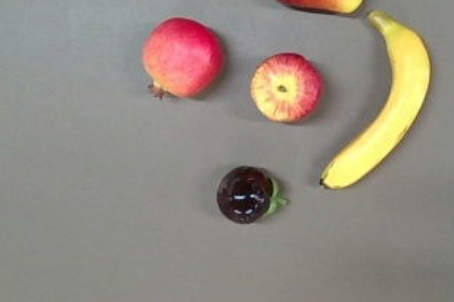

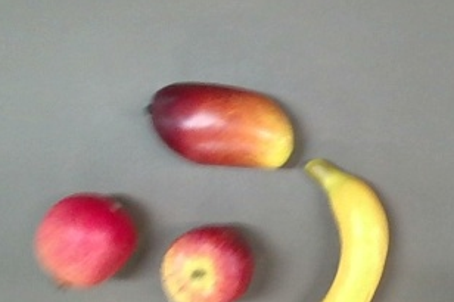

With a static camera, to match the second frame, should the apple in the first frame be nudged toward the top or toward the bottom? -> Toward the bottom.
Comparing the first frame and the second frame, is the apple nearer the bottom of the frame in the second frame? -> Yes.
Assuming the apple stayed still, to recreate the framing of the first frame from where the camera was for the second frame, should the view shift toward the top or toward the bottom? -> Toward the bottom.
